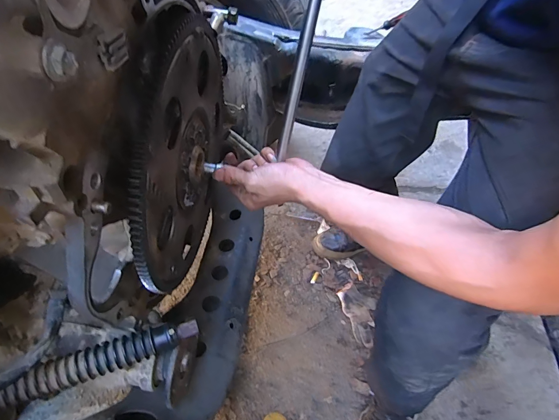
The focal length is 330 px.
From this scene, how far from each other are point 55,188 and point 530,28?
496 millimetres

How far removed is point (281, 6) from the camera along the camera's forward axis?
89.6 cm

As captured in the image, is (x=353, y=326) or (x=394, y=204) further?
(x=353, y=326)

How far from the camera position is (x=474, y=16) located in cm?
43.7

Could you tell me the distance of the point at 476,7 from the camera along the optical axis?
0.44 metres

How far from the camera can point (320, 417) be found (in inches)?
30.22

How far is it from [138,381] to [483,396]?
0.81 meters

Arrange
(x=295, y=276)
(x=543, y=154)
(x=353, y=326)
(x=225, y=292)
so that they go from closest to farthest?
(x=543, y=154) < (x=225, y=292) < (x=353, y=326) < (x=295, y=276)

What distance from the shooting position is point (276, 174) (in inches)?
16.38

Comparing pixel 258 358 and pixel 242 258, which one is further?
pixel 258 358

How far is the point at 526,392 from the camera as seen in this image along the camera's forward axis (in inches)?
32.29

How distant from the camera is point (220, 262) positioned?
625 millimetres

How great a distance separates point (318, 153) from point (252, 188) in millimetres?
1047

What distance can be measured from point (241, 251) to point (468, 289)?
0.42 meters

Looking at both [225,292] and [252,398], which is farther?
[252,398]

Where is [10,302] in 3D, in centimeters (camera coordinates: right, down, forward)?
(-34.8, 12.0, 39.7)

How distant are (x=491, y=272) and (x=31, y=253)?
0.49m

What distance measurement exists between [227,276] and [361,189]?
324 millimetres

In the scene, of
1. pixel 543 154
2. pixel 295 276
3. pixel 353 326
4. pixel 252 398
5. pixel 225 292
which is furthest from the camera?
pixel 295 276

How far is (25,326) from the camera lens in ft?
1.26

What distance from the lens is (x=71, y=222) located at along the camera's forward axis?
225 mm

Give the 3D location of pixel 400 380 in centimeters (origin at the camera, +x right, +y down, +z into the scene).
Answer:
(16.7, 23.7, 46.7)

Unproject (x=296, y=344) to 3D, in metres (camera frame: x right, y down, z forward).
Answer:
(0.043, 0.363, 0.882)
